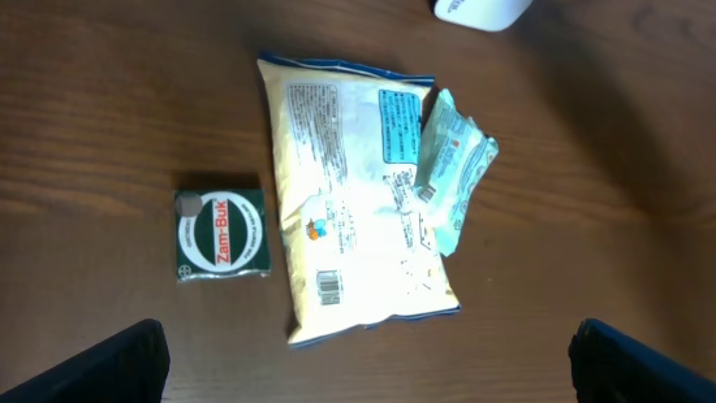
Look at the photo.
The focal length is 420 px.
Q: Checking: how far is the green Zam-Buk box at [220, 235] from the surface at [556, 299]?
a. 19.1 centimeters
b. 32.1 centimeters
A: b.
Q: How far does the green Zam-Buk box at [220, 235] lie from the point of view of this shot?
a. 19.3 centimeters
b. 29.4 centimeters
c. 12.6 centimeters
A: b.
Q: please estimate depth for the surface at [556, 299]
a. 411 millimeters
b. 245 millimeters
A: a.
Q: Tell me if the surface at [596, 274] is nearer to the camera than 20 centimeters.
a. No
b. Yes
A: a.
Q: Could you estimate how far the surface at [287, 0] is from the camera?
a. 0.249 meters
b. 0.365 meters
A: b.
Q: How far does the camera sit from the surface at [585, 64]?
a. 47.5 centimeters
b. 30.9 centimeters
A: a.
